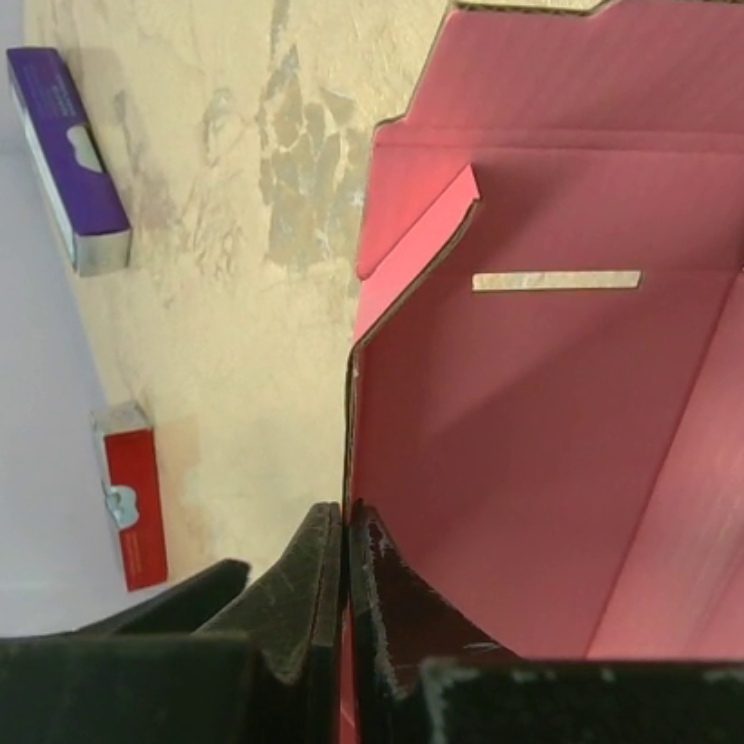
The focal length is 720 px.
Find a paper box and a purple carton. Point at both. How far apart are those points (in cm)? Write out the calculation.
Paper box: at (659, 469), depth ~ 16.9 cm
Purple carton: at (80, 190), depth ~ 51.6 cm
Difference across the image ~ 33.1 cm
Depth difference = 51.6 - 16.9 = 34.7 cm
Distance = sqrt(difference across the image**2 + depth difference**2) = sqrt(33.1**2 + 34.7**2) = 48.0 cm
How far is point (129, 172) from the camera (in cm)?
48.7
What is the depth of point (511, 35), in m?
0.095
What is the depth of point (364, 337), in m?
0.125
